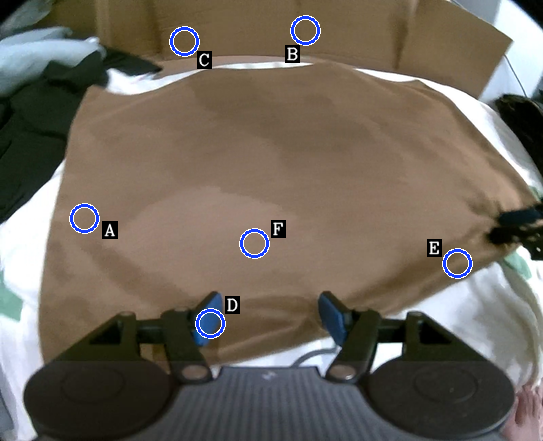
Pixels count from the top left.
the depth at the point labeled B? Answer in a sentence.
The point labeled B appears at a camera distance of 0.351 m.
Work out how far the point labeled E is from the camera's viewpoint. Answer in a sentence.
From the lens, the point labeled E is about 0.162 m away.
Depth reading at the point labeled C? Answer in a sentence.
The camera's distance to the point labeled C comes out to 0.334 m.
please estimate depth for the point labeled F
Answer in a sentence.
Seen from the camera, the point labeled F lies at a depth of 0.170 m.
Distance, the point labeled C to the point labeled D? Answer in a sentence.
The 3D distance between the point labeled C and the point labeled D comes to 0.473 m.
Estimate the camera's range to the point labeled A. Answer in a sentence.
In camera coordinates, the point labeled A has a depth of 0.172 m.
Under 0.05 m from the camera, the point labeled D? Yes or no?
no
